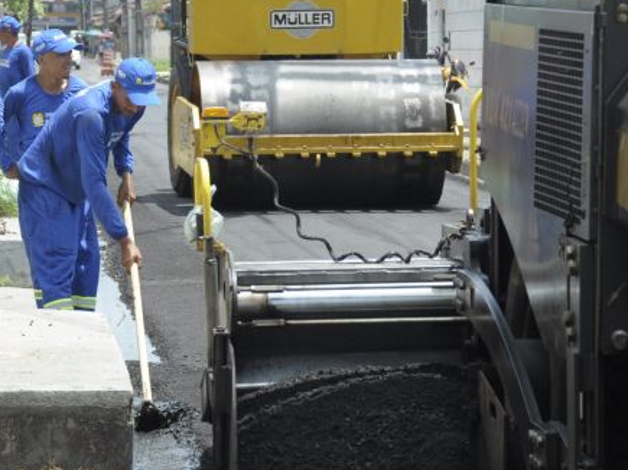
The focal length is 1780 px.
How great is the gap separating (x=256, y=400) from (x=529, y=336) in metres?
1.16

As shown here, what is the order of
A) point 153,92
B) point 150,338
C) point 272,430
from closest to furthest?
point 272,430 < point 153,92 < point 150,338

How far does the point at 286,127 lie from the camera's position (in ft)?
49.4

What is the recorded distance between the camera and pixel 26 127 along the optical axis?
10.0m

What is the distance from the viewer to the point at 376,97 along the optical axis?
1535 centimetres

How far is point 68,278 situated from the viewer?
8.34 metres

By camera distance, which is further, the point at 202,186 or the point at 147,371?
the point at 147,371

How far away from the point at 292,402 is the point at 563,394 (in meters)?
1.59

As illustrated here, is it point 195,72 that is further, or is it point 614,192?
point 195,72

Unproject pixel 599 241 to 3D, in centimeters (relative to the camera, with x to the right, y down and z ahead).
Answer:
(70, 2, 440)

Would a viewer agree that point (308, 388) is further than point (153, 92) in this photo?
No

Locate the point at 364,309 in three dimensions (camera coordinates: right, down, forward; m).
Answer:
(0.17, 0.26, 6.17)

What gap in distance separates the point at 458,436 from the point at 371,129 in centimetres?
917

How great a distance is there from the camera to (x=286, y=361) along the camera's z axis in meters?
6.39

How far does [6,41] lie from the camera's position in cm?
1702

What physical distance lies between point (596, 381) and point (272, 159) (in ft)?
35.3

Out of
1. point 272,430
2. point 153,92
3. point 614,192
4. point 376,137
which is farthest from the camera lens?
point 376,137

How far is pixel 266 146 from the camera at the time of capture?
14.9 metres

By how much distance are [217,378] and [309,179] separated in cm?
938

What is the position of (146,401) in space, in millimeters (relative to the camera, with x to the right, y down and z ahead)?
(-709, 706, 7547)

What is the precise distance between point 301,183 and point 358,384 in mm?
9137

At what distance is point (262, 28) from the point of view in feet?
54.2

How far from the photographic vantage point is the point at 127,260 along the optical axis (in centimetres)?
802
